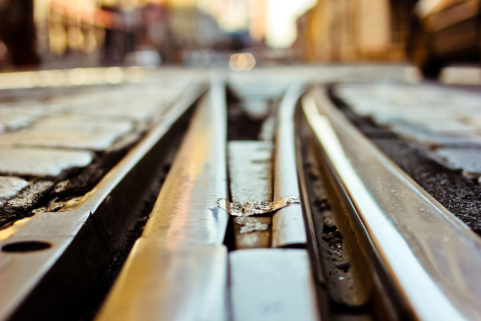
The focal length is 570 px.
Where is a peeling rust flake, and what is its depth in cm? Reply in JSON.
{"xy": [256, 205], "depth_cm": 78.2}
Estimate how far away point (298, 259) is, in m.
0.60
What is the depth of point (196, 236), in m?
0.65
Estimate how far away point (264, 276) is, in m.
0.58
